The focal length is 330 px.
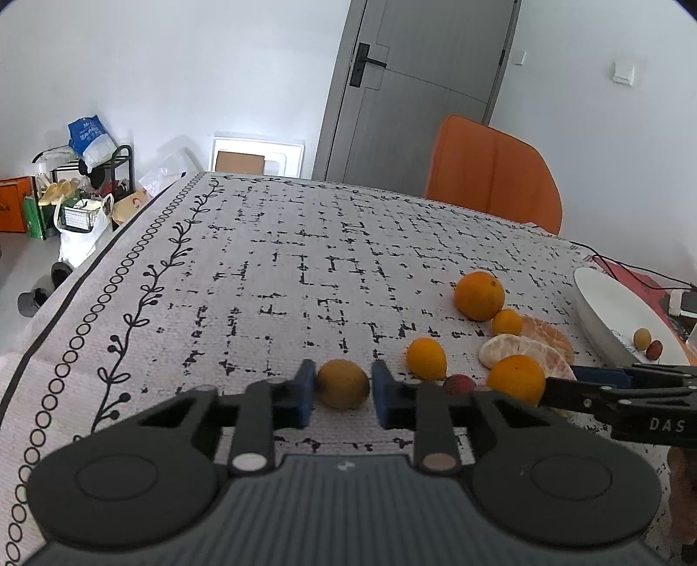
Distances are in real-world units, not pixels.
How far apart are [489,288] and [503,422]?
0.182 metres

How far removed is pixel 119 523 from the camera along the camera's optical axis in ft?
0.109

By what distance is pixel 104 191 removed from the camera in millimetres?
1261

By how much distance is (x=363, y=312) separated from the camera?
22.2cm

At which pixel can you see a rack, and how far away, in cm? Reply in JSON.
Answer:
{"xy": [132, 170], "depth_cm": 138.8}

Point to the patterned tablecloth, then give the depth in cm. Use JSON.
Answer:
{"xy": [283, 261], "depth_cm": 25.5}

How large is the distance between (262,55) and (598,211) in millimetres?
1574

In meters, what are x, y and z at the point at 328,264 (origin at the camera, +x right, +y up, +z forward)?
(-0.014, 0.021, 0.265)

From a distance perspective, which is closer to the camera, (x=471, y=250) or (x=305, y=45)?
(x=471, y=250)

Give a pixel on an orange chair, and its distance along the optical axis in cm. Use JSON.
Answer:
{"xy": [492, 174], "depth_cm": 76.7}

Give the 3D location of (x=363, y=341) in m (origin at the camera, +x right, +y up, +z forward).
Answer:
(0.011, -0.032, 0.202)

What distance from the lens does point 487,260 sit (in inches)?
13.64

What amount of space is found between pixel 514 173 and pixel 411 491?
927mm

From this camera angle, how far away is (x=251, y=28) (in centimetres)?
110.5

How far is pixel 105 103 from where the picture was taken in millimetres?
1137

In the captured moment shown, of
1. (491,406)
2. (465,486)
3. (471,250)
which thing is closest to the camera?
(465,486)

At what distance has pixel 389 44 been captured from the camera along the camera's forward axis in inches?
48.36

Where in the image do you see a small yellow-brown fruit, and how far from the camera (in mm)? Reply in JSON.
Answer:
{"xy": [343, 383], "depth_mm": 150}

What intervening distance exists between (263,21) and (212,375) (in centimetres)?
163.8

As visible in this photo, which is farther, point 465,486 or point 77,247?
point 77,247

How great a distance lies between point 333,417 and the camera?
15.5 cm
